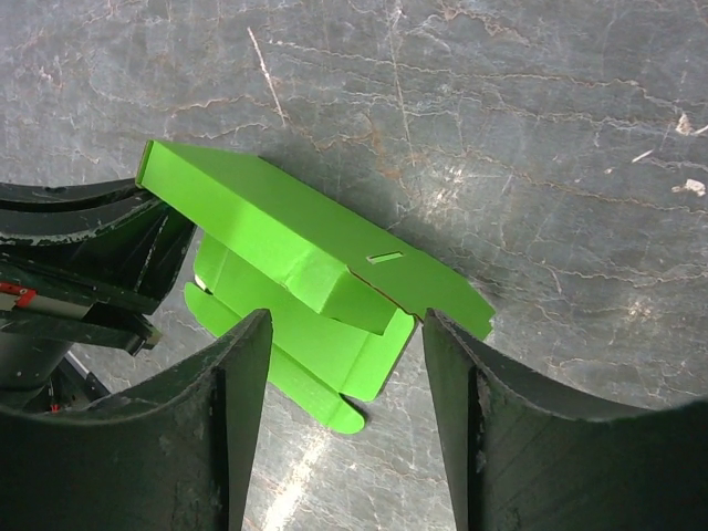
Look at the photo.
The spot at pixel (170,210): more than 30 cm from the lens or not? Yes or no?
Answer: No
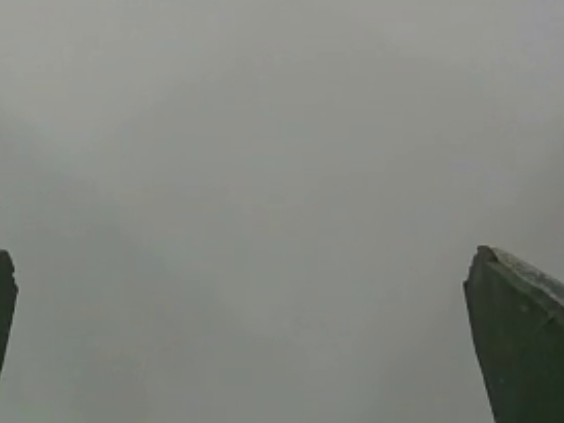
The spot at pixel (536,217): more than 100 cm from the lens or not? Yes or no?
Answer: No
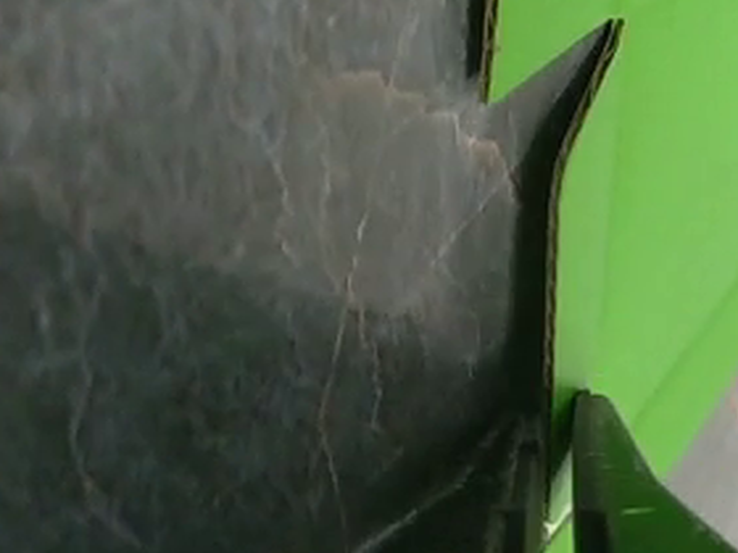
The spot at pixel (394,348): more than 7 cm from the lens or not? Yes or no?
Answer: Yes
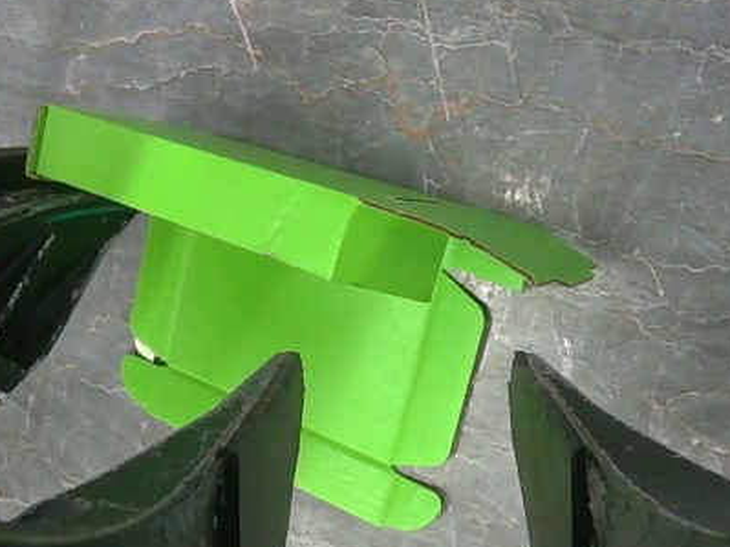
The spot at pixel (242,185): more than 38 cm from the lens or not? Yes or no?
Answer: No
